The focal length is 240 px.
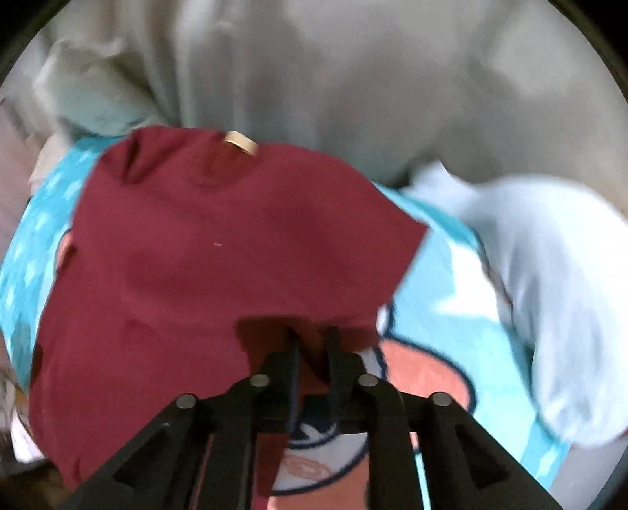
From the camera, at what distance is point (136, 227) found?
0.170m

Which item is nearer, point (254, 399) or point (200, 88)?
point (254, 399)

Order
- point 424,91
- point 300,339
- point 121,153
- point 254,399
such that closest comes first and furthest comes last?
1. point 254,399
2. point 300,339
3. point 424,91
4. point 121,153

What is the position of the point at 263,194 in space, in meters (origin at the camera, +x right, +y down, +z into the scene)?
(-0.041, -0.067, 0.203)

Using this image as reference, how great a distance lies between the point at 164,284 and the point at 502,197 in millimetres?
306

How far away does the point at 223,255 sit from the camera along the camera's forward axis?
17.2cm

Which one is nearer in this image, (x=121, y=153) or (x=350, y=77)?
(x=350, y=77)

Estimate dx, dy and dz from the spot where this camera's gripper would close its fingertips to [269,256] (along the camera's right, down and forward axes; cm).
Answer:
(-3.1, -4.7, 4.9)

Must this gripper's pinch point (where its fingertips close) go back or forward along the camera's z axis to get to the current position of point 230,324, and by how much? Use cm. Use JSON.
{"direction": "forward", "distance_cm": 2.2}

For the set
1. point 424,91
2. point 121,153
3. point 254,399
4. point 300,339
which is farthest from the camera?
point 121,153

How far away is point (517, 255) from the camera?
15.1cm

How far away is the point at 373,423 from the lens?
0.059 m

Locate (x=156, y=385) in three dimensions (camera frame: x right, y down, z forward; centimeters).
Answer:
(-11.6, 8.7, 14.1)

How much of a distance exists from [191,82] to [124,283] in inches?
10.76

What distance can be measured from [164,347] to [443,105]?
1.012 ft

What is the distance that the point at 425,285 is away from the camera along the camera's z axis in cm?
19.1

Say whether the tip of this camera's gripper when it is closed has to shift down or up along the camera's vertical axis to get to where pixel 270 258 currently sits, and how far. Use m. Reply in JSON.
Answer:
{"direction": "up", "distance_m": 0.045}

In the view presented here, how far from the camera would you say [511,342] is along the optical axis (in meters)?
0.165

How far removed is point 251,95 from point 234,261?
0.207 m

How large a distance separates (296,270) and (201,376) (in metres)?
0.103

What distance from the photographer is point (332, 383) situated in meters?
0.078

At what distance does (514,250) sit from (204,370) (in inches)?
10.45

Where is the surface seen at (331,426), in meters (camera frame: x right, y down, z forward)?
(0.016, 0.114, 0.150)

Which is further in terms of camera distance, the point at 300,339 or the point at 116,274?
the point at 116,274

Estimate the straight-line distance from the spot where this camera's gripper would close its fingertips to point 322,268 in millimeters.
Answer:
57

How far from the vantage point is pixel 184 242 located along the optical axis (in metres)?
0.170

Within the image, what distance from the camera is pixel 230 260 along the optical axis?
0.172m
